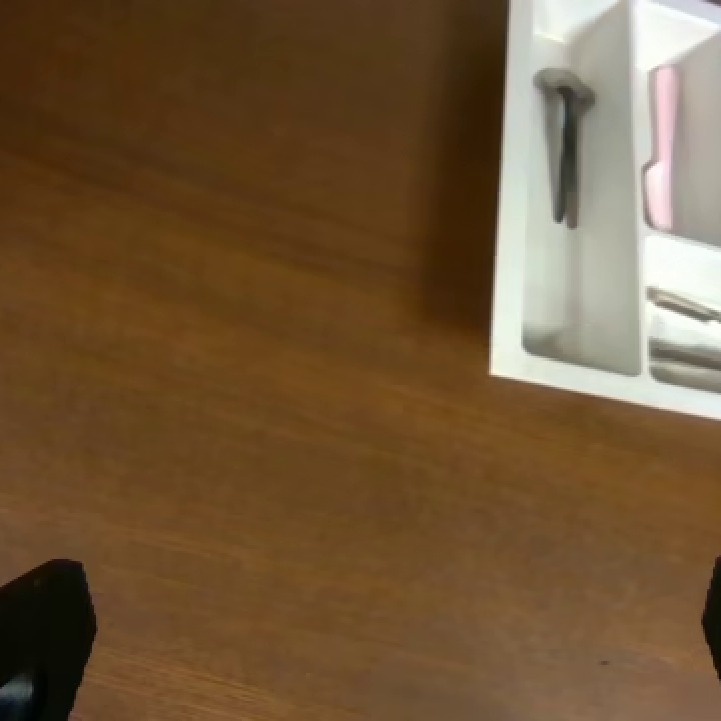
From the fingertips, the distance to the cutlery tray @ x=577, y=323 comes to 343 mm.
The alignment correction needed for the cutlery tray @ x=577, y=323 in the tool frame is 110 mm right and 88 mm down.
